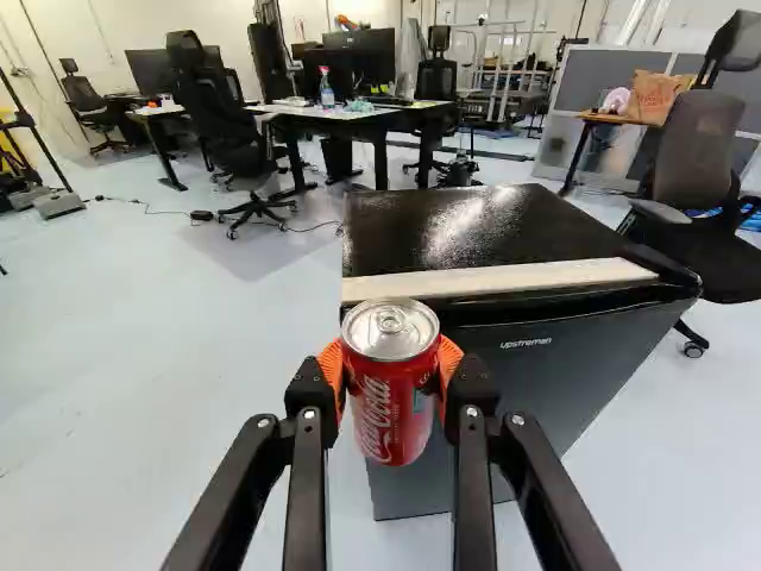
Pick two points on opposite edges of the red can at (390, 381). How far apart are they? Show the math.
Physical size: about 10.9 cm
Endpoints: (390, 300), (390, 464)
Size in the image = 464 - 300 = 164 px
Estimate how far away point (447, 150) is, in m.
4.151
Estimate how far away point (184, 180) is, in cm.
336.4
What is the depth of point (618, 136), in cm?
267.8
